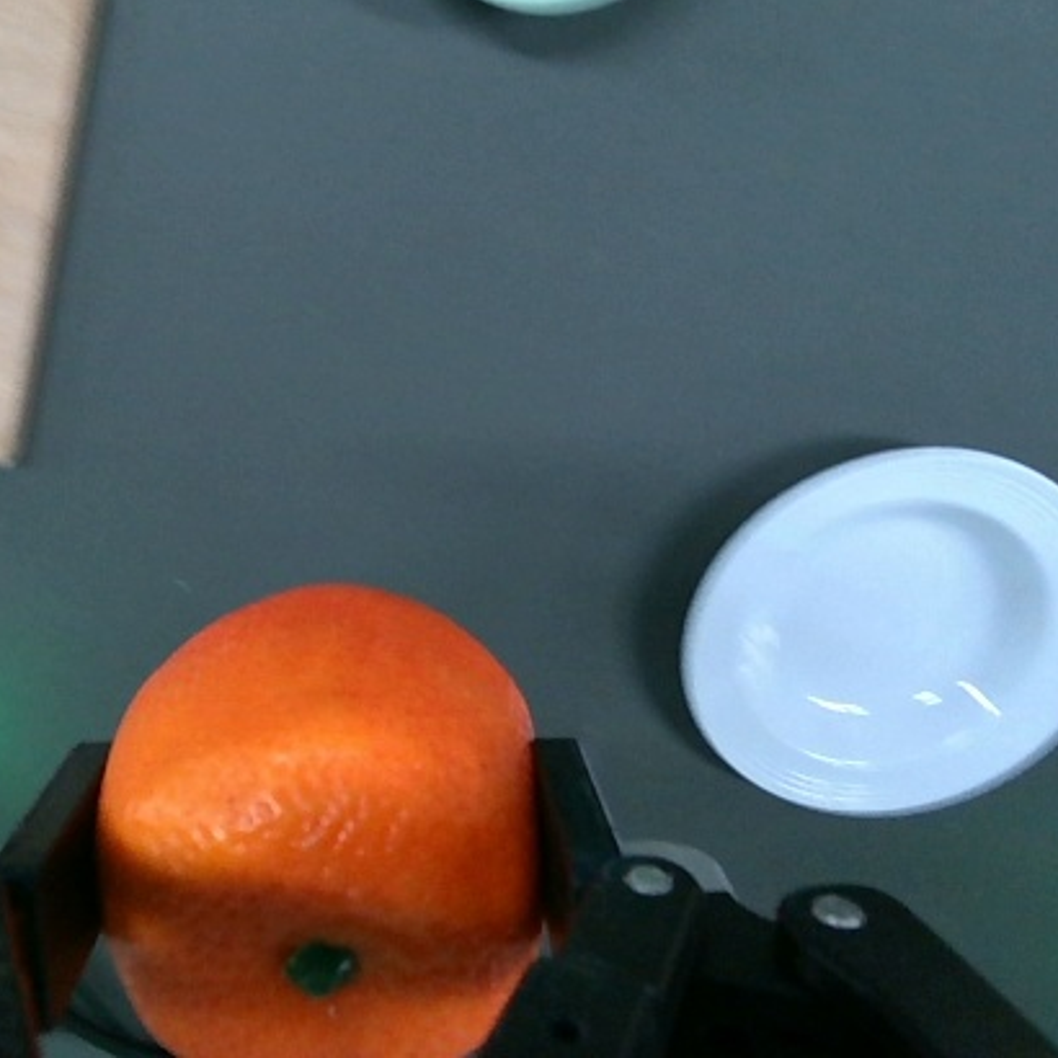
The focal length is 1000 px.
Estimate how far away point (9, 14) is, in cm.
43.3
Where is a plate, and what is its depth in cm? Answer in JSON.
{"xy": [904, 630], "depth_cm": 54.1}
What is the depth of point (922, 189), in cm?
46.5
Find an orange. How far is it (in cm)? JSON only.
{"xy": [318, 832], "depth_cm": 12.7}
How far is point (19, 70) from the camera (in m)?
0.441
